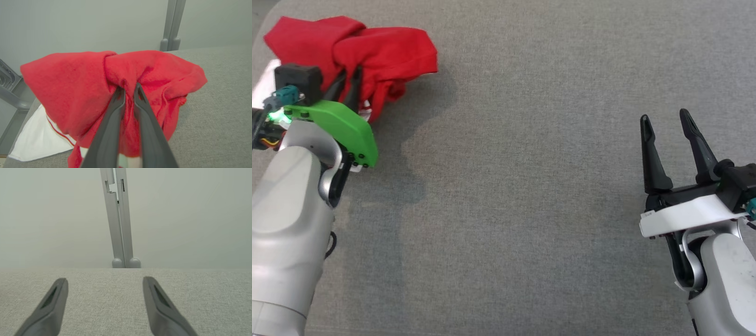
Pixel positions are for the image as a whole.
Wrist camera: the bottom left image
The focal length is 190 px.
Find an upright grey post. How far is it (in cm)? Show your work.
Pixel: (117, 208)
Edge pixels: (104, 201), (128, 197)
Apparent span = sqrt((128 - 104)^2 + (201 - 197)^2) = 24 px
True span ≈ 7.5 cm
Depth = focal length * true span / apparent span = 190 * 7.5 / 24 = 59.4 cm
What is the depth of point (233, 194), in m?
0.48
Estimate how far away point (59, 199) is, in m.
0.66
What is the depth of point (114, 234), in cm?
65.2
